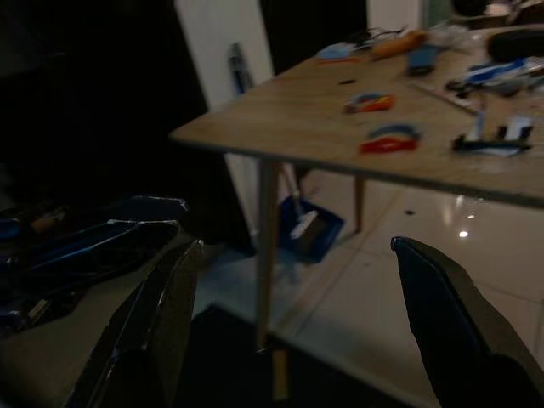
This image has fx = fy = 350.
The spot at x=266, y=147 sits 0.555m from the camera.
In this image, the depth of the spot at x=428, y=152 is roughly 0.431m.
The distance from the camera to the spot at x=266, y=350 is 0.992m.
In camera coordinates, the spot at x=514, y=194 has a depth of 0.337m.
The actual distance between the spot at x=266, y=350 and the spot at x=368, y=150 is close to 0.743m.
